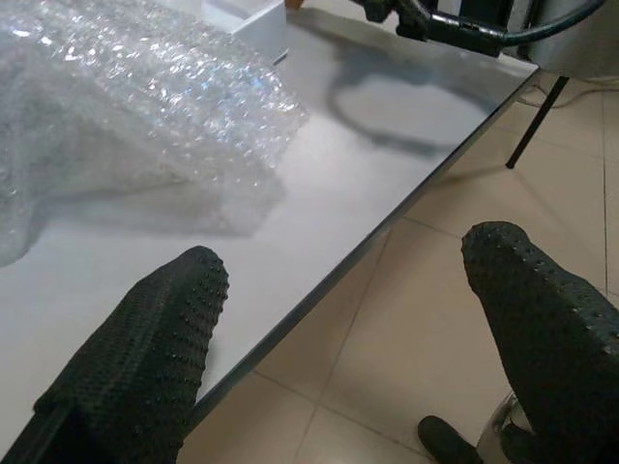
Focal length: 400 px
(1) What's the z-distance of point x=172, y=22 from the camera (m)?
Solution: That's 0.140 metres.
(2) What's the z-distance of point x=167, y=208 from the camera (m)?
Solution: That's 0.170 metres.
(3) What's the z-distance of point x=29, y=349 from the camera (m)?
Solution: That's 0.134 metres.
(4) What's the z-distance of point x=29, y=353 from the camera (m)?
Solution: That's 0.133 metres.
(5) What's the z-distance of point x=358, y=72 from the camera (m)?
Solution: That's 0.248 metres.
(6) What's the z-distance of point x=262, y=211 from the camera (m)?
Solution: That's 0.175 metres.
